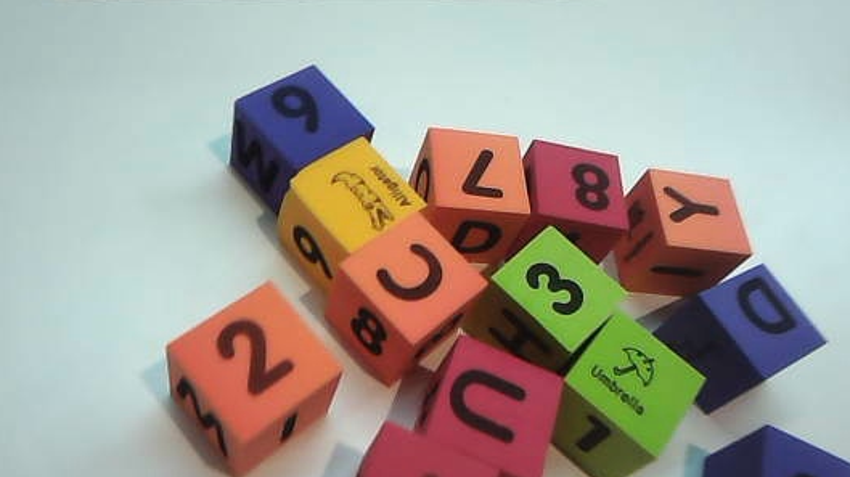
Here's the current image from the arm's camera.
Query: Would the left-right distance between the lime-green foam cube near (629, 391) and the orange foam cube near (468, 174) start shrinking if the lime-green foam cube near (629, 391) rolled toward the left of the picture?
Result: yes
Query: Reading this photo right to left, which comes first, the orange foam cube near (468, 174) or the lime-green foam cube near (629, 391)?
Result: the lime-green foam cube
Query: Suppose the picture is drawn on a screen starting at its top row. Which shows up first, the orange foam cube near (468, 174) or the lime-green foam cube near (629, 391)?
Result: the orange foam cube
